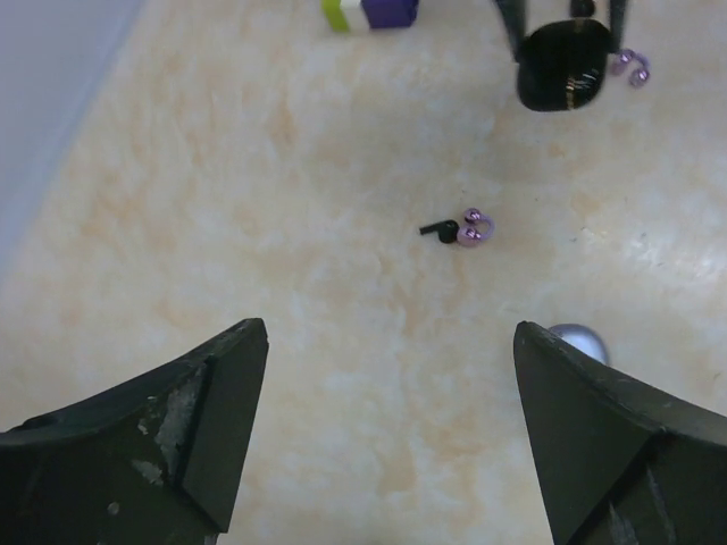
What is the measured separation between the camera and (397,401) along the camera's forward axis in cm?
35.2

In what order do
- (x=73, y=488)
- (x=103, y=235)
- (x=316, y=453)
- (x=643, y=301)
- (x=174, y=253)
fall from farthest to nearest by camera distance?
(x=103, y=235) > (x=174, y=253) > (x=316, y=453) > (x=643, y=301) > (x=73, y=488)

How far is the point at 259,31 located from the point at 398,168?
9.27 inches

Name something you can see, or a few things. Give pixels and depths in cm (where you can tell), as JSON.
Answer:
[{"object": "dark stem", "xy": [446, 232], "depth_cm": 36.6}, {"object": "green-and-purple block", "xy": [370, 14]}]

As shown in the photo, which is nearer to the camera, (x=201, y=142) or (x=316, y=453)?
(x=316, y=453)

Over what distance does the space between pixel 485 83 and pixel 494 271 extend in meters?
0.161

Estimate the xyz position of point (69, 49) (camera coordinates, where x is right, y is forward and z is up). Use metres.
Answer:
(-0.322, 0.549, 0.245)

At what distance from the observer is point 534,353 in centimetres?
12.4

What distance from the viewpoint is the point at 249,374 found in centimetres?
13.4

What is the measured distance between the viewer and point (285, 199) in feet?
1.430

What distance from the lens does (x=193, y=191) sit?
0.478 meters

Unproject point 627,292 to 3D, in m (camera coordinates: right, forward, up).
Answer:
(0.175, 0.316, -0.013)

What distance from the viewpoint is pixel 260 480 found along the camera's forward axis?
0.373m

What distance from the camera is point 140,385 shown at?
9.6 cm

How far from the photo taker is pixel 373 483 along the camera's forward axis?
0.342 metres

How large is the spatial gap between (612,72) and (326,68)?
9.75 inches

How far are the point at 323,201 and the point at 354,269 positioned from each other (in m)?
0.071

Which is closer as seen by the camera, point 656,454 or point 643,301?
point 656,454
